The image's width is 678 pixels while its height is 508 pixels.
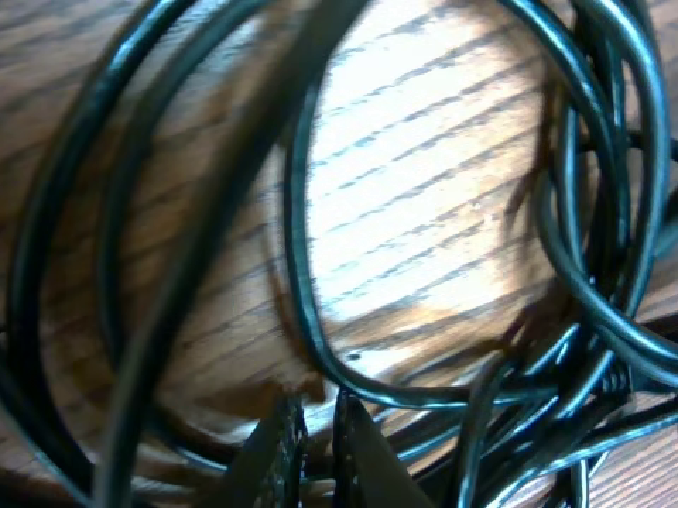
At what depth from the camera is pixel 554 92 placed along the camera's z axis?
100mm

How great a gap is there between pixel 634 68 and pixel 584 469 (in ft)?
0.35

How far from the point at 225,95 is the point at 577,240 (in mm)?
79

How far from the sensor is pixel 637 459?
0.494ft

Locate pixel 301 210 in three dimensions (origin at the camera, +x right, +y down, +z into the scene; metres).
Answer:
(-0.007, -0.008, 0.086)

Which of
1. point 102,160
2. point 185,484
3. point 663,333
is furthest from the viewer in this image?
point 663,333

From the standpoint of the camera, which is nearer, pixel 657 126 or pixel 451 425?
pixel 657 126

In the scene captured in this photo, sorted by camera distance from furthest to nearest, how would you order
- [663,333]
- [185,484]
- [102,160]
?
[663,333]
[185,484]
[102,160]

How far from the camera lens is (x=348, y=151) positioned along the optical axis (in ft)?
0.29

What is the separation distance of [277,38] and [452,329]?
7.3 centimetres

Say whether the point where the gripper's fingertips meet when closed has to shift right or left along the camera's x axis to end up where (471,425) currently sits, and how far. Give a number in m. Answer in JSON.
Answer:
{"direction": "right", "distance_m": 0.033}

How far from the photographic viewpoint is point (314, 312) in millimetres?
93

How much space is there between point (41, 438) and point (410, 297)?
76 millimetres

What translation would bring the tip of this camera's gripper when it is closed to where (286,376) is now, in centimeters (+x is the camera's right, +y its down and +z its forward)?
(-0.7, -0.8, 0.3)

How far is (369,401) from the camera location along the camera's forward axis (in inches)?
4.07

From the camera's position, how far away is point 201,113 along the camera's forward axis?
0.08 m

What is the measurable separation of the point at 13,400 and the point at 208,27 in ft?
0.23

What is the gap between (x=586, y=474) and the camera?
0.433 feet

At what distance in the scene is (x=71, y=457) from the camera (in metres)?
0.08

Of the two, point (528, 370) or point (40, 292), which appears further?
point (528, 370)

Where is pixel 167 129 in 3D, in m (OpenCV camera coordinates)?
(-0.029, -0.021, 0.076)

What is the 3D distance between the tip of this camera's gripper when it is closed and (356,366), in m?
0.01

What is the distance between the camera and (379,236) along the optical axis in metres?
0.10

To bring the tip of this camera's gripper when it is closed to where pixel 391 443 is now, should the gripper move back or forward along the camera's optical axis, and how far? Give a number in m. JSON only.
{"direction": "forward", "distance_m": 0.018}

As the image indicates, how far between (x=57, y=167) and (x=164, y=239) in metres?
0.02

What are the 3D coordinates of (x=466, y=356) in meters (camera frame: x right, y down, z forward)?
(0.031, 0.025, 0.113)
